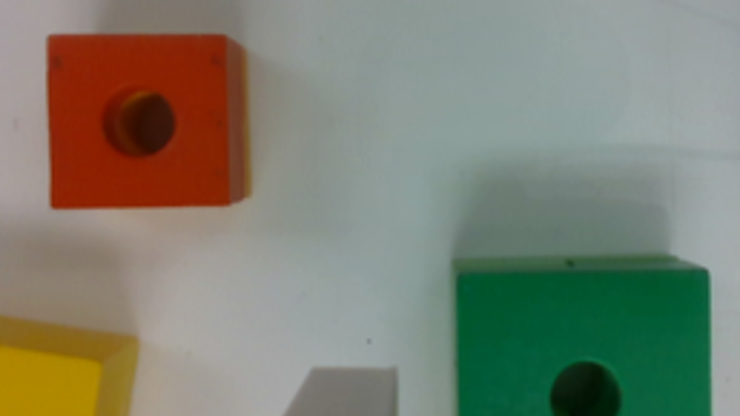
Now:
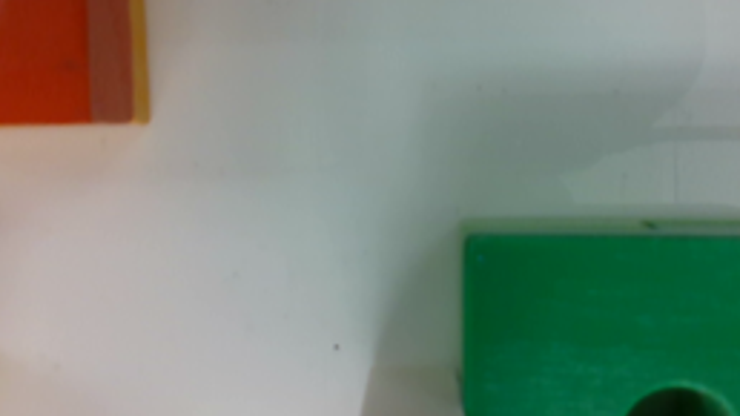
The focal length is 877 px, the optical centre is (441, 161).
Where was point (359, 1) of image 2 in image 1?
[385, 118]
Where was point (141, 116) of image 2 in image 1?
[247, 194]
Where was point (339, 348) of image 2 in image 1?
[371, 342]
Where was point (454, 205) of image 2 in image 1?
[448, 248]
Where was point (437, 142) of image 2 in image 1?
[437, 207]
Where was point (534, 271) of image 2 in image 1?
[497, 292]
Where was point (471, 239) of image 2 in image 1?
[460, 276]
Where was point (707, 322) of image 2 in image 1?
[602, 322]
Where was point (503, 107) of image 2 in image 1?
[479, 184]
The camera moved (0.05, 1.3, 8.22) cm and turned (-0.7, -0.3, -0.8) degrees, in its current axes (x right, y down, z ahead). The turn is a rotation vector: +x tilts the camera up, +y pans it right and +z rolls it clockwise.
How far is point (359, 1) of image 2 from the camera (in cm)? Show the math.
Same point in image 1: (385, 118)
Lens distortion: small
Without the rotation = (385, 118) rotated by (0.7, 0.3, 0.8) degrees = (390, 107)
Shift in y = 107 - 1 = 106 px
Pixels from centre = 107 - 161 = -54 px
Depth = (focal length * move down - pixels from centre * move ahead) / shift = (877 * 1.3 - (-54) * 8.22) / 106 = (1140.1 - (-443.88)) / 106 = 1583.98 / 106 = 14.9 cm
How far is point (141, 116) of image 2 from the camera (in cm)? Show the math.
Same point in image 1: (247, 194)
Lens distortion: small
Without the rotation = (247, 194) rotated by (0.7, 0.3, 0.8) degrees = (252, 181)
Shift in x = 252 - 141 = 111 px
Pixels from centre = 252 - 441 = -189 px
Depth = (focal length * move right - pixels from centre * move ahead) / shift = (877 * 0.05 - (-189) * 8.22) / 111 = (43.85 - (-1553.58)) / 111 = 1597.43 / 111 = 14.4 cm
